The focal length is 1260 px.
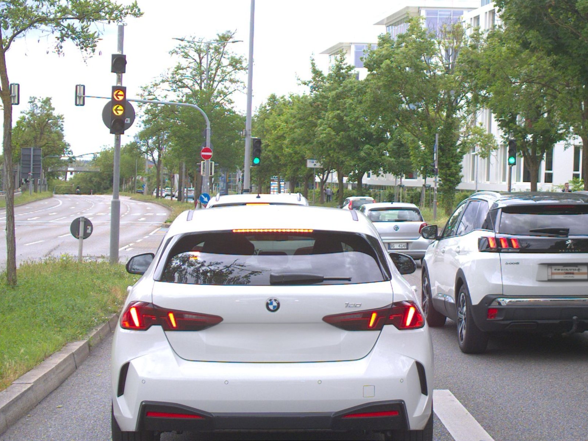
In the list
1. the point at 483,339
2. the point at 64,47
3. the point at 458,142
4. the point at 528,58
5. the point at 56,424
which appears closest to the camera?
the point at 56,424

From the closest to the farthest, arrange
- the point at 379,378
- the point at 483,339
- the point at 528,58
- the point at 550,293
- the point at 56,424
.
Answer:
the point at 379,378 < the point at 56,424 < the point at 550,293 < the point at 483,339 < the point at 528,58

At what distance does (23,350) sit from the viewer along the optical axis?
10483 millimetres

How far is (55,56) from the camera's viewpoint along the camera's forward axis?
1483cm

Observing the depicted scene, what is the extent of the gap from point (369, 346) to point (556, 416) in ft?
9.77

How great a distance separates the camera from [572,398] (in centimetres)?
975

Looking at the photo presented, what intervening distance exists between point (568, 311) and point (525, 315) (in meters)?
0.46

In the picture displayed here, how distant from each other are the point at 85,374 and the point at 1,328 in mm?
1829

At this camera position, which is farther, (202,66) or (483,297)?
(202,66)

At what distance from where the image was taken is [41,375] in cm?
980

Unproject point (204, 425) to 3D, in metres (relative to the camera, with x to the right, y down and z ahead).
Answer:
(-0.46, 1.04, 6.48)

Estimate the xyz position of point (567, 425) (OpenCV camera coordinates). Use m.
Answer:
(1.88, 1.40, 8.65)

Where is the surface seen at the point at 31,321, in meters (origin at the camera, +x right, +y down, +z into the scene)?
(-2.65, 1.01, 12.71)

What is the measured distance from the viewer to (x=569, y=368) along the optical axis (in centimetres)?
1146

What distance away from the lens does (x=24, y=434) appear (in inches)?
321

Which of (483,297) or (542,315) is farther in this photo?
(483,297)

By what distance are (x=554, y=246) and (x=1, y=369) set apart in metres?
4.81

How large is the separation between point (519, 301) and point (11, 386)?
447 cm

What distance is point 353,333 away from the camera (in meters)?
6.60

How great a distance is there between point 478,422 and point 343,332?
8.46 ft

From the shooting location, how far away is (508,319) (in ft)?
36.8

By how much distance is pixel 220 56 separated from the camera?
262 ft
